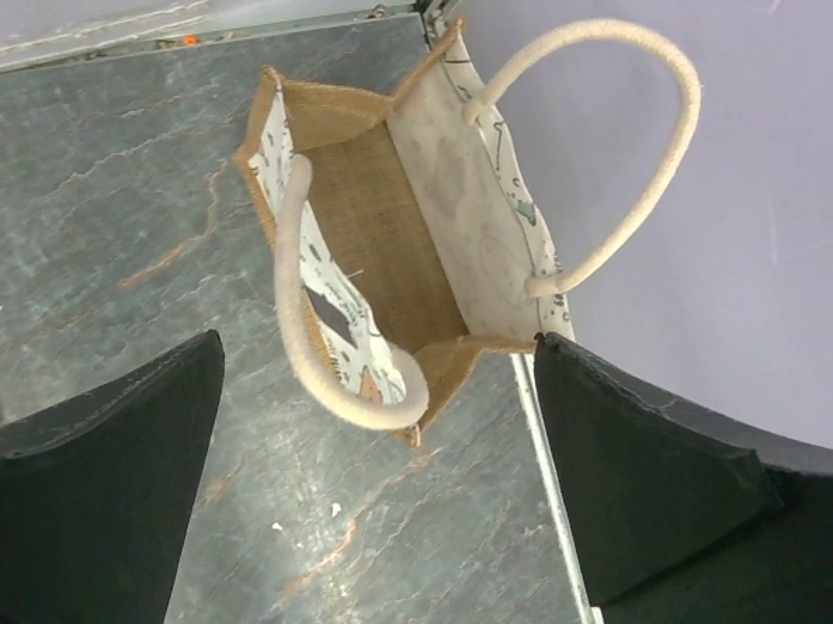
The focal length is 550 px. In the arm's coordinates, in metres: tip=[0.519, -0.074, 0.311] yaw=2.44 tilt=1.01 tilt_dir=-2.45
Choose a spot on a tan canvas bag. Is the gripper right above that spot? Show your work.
Tan canvas bag: pixel (416, 264)
Spot straight below the gripper: (276, 343)
Error right in the picture ≈ 0.116 m
Error up in the picture ≈ 0.066 m
Picture right, in the arm's axes = (cos(yaw), sin(yaw)) = (cos(2.44), sin(2.44)) = (-0.764, 0.645)
Picture up, in the arm's axes = (-sin(yaw), cos(yaw)) = (-0.645, -0.764)
Move = error right · picture right + error up · picture up = 0.116 · (-0.764, 0.645) + 0.066 · (-0.645, -0.764) = (-0.131, 0.024) m
Target = tip + move = (0.519, -0.074) + (-0.131, 0.024) = (0.388, -0.050) m
Length of the move = √((-0.131)² + 0.024²) = 0.133 m
Lined up (within 0.02 m)? 0.133 ≥ 0.02, so no
